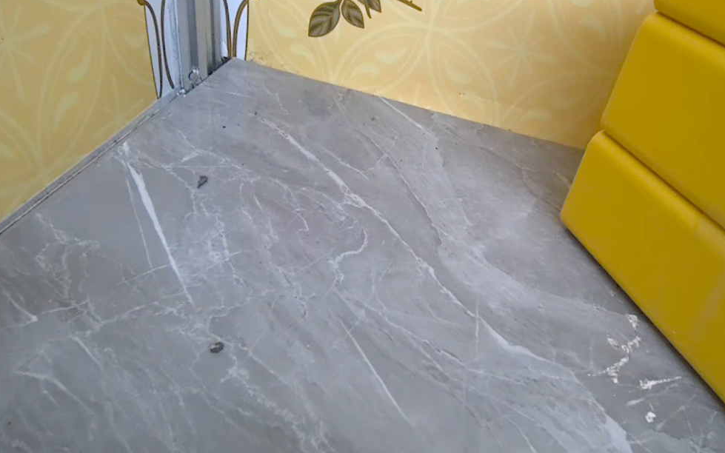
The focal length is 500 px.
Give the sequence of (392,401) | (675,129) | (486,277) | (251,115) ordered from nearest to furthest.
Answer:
(392,401) → (675,129) → (486,277) → (251,115)

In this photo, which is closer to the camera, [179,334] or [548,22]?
[179,334]

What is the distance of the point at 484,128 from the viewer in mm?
484

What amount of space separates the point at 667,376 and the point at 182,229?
0.300m

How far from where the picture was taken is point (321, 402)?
238 millimetres

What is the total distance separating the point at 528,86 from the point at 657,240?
25.4cm

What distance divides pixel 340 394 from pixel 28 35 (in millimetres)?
306

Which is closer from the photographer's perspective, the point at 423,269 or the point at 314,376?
the point at 314,376

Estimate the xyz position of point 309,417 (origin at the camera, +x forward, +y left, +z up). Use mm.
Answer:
(232, 23, -82)

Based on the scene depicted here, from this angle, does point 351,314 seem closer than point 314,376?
No

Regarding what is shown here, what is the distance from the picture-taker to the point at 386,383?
0.250 m

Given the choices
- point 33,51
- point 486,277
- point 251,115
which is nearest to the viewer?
point 486,277

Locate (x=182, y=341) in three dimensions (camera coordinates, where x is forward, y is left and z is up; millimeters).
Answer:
(254, 88, -53)

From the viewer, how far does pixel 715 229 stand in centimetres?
24.9

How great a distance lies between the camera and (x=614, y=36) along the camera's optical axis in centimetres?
44.9

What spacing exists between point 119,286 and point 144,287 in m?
0.013

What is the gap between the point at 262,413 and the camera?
0.230 meters

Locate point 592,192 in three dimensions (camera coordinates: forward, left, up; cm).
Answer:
(33.1, -16.0, 2.2)

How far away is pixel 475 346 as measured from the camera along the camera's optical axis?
27.4 cm

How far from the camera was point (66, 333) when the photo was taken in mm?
251

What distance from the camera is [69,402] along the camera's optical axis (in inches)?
8.86

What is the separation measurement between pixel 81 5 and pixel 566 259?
0.399 metres

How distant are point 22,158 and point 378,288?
26.9 cm
